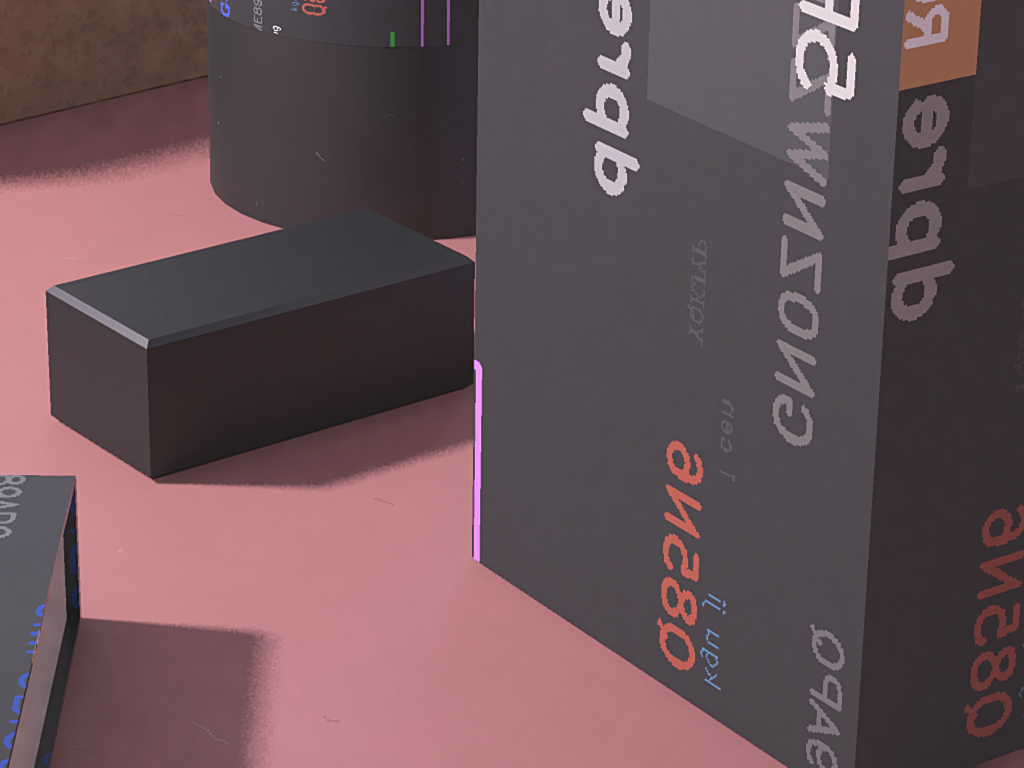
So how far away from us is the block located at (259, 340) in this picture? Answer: 55.0 centimetres
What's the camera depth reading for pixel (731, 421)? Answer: 45.4 centimetres
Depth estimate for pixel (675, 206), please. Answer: 45.4 centimetres
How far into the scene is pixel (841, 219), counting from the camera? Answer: 42.5 centimetres
